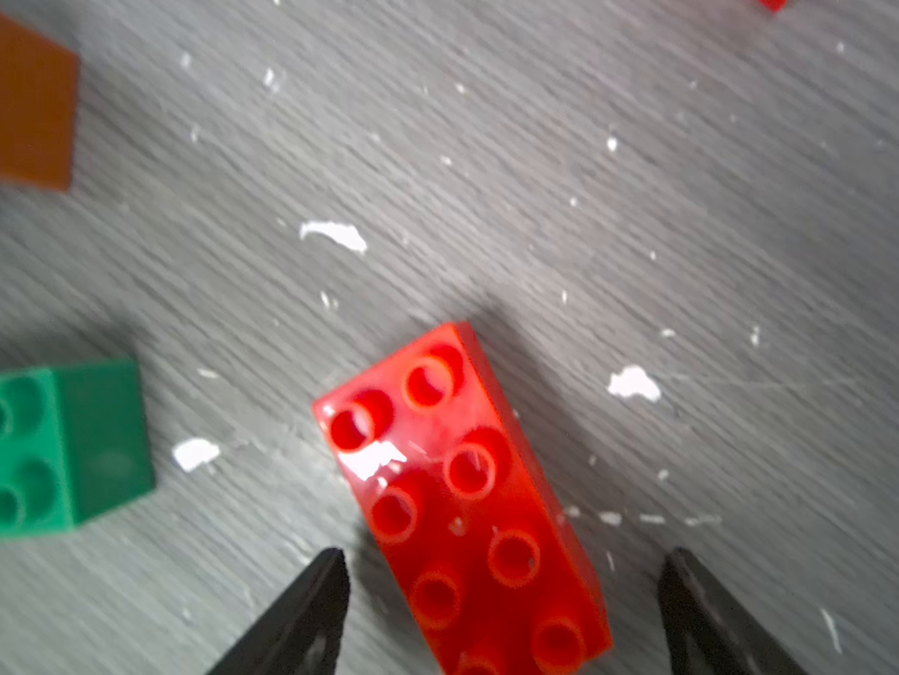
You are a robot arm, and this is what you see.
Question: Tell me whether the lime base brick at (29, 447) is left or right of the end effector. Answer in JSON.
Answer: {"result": "left"}

